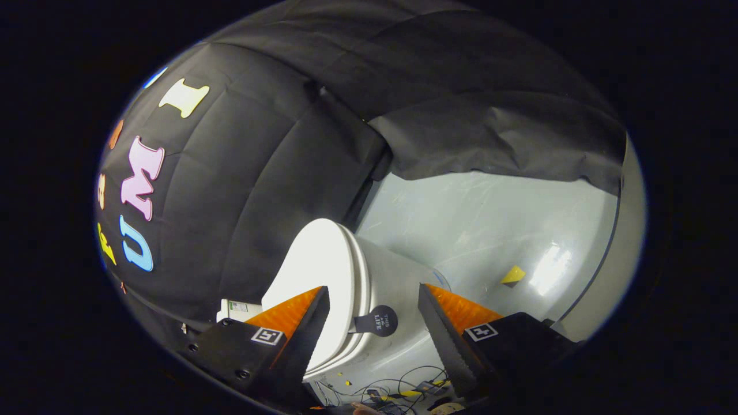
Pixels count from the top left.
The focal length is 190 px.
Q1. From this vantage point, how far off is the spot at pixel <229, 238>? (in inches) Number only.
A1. 25.6

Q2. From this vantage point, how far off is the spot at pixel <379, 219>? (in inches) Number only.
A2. 32.2

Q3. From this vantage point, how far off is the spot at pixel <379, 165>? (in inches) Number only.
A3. 40.3

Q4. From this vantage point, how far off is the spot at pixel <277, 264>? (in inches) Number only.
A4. 34.2

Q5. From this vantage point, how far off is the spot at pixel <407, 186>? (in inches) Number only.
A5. 31.7

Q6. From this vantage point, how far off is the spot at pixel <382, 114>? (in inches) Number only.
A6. 28.3

